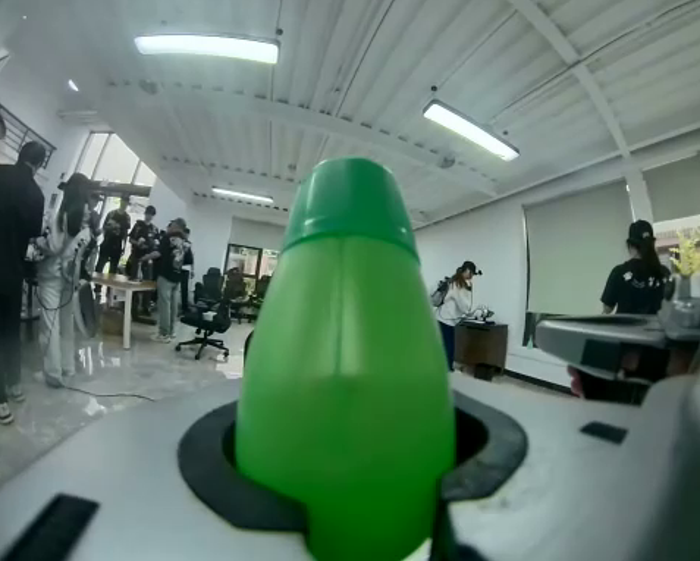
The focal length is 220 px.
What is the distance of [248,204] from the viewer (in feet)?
15.619

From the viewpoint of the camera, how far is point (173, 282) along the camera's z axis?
2573 mm

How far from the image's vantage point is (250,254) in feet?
15.820

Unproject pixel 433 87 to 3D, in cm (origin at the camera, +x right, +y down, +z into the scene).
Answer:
(78.1, -176.1, 152.2)

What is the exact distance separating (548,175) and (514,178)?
0.541 metres

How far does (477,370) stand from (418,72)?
3.431m

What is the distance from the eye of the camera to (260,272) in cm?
493.6

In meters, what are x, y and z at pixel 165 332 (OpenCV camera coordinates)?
(-2.565, 0.791, 2.579)

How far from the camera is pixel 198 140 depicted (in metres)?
2.585

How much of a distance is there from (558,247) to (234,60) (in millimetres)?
4494

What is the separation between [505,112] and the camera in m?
1.457

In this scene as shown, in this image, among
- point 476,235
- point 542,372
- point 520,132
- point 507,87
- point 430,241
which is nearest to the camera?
point 507,87

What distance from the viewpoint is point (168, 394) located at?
1493 millimetres

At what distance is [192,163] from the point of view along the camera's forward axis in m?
3.316

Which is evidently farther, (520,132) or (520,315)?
(520,315)

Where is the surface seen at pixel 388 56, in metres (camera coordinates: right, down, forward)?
(0.319, -1.840, 1.287)

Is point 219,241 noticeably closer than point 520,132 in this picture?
No

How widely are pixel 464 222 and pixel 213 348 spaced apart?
15.687 ft

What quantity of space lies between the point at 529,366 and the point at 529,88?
3.425m

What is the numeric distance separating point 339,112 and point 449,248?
10.942 ft

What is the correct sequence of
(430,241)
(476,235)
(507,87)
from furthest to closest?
(430,241) > (476,235) > (507,87)

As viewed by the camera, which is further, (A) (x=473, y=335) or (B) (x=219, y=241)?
(B) (x=219, y=241)

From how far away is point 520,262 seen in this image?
9.616 feet
